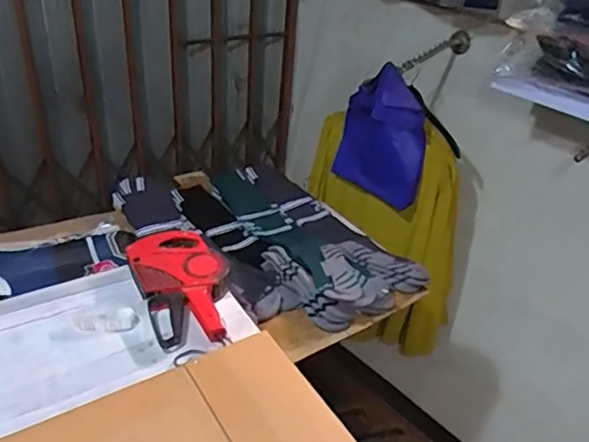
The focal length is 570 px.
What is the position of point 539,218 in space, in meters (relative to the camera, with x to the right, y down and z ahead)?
(0.664, -0.007, 1.536)

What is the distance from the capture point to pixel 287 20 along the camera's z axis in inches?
85.62

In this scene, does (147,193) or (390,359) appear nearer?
(147,193)

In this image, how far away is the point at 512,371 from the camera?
62.80 inches

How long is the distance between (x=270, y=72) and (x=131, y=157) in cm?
63.5

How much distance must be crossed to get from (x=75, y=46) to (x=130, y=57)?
0.622 ft

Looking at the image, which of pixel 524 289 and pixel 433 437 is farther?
pixel 433 437

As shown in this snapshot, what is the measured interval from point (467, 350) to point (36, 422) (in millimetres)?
1294

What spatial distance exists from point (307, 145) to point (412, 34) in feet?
2.062

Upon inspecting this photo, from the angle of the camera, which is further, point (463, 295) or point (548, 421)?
point (463, 295)

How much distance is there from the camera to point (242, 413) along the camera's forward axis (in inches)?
27.56

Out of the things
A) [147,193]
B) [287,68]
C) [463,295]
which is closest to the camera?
[147,193]

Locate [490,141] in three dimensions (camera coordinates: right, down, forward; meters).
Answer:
(0.549, -0.222, 1.591)

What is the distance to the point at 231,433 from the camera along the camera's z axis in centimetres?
68.0

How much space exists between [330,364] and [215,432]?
1.239m

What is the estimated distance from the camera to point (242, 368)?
0.754m

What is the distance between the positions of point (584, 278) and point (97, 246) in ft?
3.871

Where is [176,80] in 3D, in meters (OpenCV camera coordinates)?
(-0.443, -0.528, 2.180)

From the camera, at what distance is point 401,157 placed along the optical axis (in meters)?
1.488

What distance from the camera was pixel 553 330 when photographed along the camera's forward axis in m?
1.519

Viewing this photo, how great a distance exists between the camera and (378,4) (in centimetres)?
188.0

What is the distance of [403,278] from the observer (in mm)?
1143

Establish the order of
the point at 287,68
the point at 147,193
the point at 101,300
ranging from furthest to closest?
the point at 287,68 → the point at 147,193 → the point at 101,300
